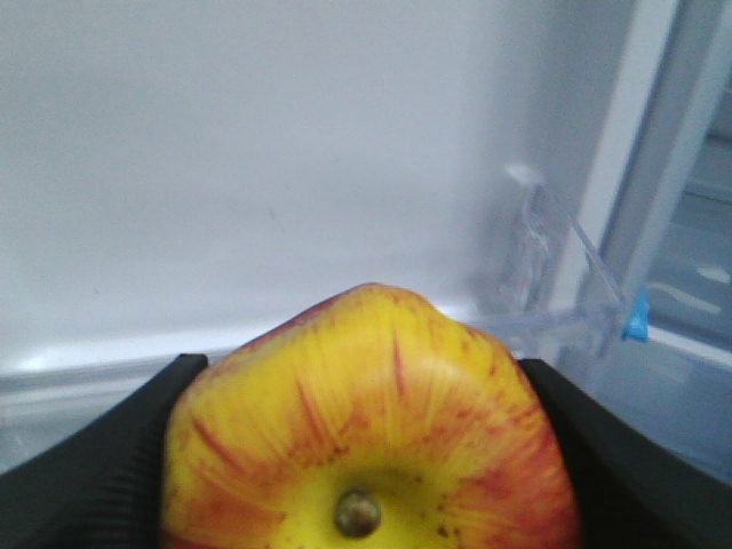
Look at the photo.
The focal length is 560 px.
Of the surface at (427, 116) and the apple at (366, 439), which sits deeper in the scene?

the surface at (427, 116)

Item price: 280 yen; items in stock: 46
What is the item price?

280 yen

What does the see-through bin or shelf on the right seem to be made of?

Clear plastic

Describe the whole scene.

A red and yellow fruit is close to the camera at the bottom, with dark gripper parts on either side of it. Behind it is a blurry, pale interior that looks like a fridge, with a clear plastic piece and a small bit of blue on the right.

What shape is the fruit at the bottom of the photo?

It is rounded and a bit lumpy, with a dip in the middle of the side facing the camera.

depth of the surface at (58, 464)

around 2.9 inches

